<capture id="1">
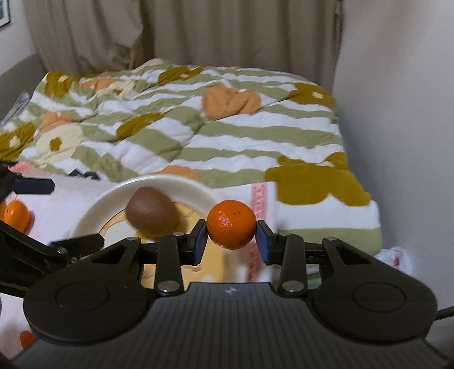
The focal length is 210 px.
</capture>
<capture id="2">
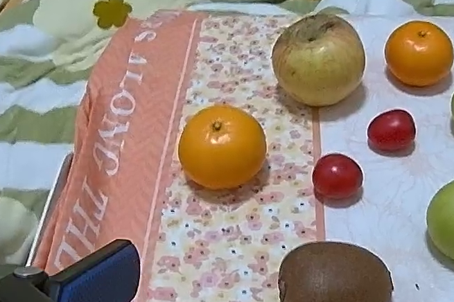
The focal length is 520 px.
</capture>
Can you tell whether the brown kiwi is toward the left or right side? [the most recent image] Right.
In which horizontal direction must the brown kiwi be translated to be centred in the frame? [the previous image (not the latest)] Right.
